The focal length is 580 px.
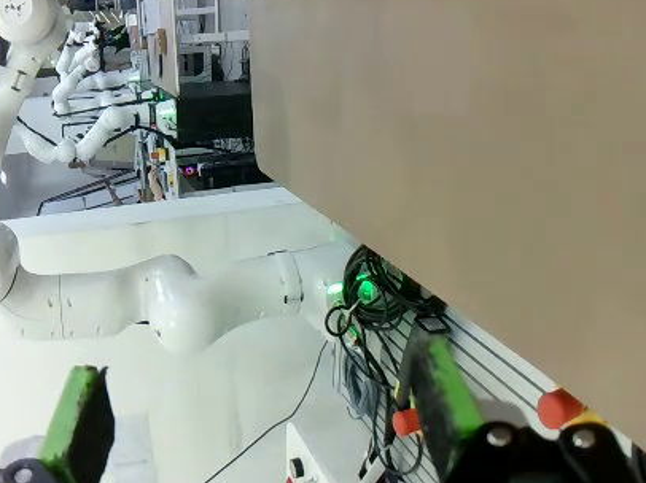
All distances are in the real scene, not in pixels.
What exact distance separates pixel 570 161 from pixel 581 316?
0.382ft

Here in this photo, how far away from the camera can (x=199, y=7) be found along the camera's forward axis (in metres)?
4.507

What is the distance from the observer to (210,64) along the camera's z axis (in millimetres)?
3942

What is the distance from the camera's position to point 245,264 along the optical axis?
0.978 m

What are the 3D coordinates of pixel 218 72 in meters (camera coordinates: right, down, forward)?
(-0.737, -1.215, 3.923)

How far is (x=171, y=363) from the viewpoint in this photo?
2.081m

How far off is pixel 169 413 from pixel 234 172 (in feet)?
5.941

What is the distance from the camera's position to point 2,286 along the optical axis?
2.343ft

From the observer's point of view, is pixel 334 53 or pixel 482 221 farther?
pixel 334 53

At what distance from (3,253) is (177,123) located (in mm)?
2277

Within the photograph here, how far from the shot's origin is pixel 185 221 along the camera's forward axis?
1941 mm

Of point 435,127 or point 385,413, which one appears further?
point 385,413

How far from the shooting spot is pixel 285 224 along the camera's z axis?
6.950ft

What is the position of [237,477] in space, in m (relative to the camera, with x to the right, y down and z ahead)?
(-0.358, 1.058, 2.385)

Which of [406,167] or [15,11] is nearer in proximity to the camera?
[406,167]

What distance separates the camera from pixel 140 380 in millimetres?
2046

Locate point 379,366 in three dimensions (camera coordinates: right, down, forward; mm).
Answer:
(102, 221, 995)

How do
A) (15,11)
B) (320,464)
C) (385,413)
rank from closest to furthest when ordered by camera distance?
1. (15,11)
2. (385,413)
3. (320,464)

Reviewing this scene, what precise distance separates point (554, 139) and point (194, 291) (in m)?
0.633

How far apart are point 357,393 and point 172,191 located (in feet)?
7.304

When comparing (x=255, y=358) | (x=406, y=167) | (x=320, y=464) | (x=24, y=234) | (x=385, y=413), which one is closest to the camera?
(x=406, y=167)

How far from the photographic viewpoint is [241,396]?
2.270 m

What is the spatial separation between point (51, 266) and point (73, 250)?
0.097m
